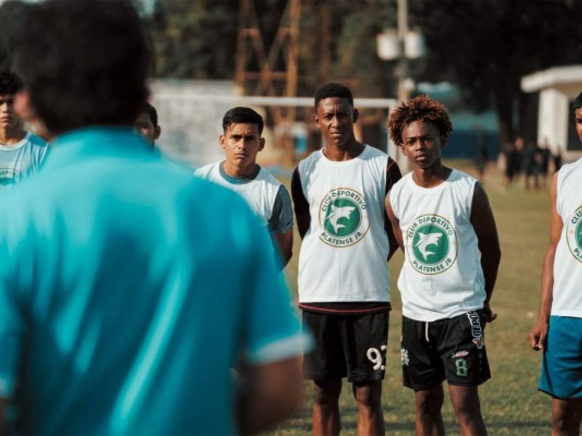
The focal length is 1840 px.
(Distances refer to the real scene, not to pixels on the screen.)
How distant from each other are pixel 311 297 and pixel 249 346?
7.55 meters

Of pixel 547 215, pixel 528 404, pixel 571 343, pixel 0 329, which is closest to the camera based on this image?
pixel 0 329

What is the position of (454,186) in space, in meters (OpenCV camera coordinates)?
(0.92, -0.18, 10.34)

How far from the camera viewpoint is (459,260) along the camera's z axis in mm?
10262

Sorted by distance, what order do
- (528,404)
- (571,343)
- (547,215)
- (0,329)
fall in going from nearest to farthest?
1. (0,329)
2. (571,343)
3. (528,404)
4. (547,215)

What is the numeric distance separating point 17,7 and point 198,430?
2302 millimetres

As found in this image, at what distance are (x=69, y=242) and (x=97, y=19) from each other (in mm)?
463

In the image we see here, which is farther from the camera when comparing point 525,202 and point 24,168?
point 525,202

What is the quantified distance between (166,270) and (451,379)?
23.0 feet

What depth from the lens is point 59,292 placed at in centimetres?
318

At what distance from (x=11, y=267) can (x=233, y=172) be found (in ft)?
26.6

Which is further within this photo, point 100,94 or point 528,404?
point 528,404

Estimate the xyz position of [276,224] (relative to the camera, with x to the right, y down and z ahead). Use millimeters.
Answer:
(-85, 38, 11047)

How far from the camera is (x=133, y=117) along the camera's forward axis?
11.5 ft

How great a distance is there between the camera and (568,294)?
9974 mm

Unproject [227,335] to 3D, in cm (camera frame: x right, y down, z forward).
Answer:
(-12, 22, 344)

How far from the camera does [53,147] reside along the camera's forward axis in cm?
344

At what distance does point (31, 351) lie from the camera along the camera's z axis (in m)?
3.23

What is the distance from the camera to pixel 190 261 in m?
3.28

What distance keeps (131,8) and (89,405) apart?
78cm

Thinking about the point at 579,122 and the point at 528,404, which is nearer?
the point at 579,122

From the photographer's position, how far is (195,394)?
11.0 ft

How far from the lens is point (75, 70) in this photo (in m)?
3.36
